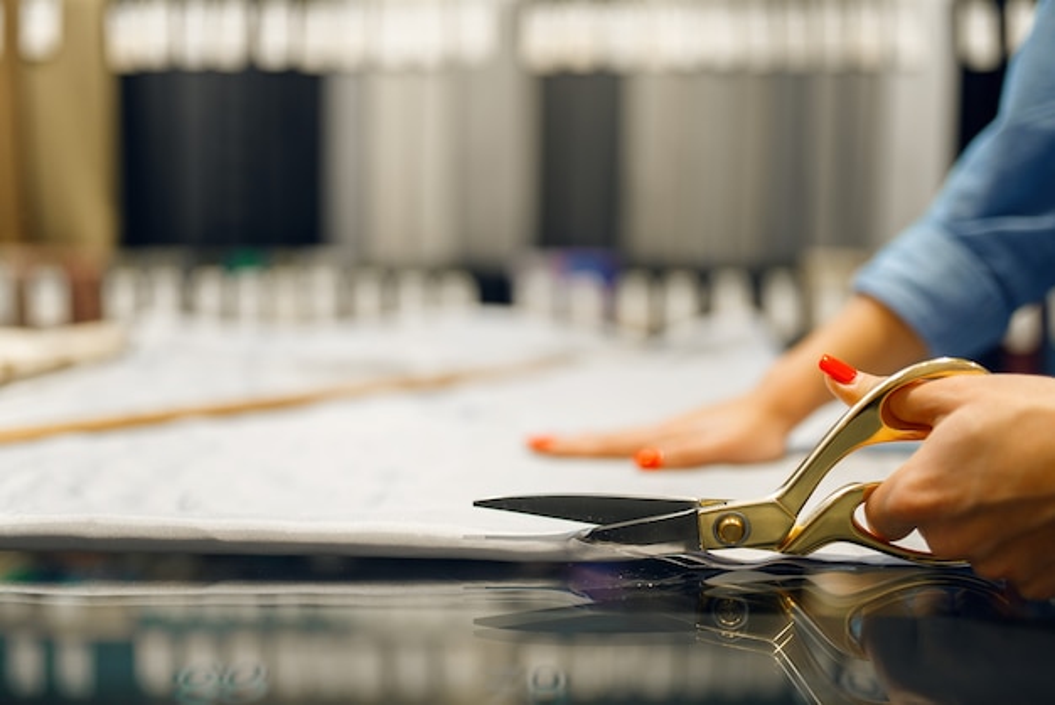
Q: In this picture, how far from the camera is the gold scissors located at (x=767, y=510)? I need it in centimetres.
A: 71 cm
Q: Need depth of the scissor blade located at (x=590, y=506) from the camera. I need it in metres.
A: 0.74 m
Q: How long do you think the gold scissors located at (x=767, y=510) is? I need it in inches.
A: 9 in
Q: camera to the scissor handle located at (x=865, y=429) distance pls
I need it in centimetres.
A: 71 cm
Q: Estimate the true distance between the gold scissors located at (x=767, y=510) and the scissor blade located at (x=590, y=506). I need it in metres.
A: 0.08 m
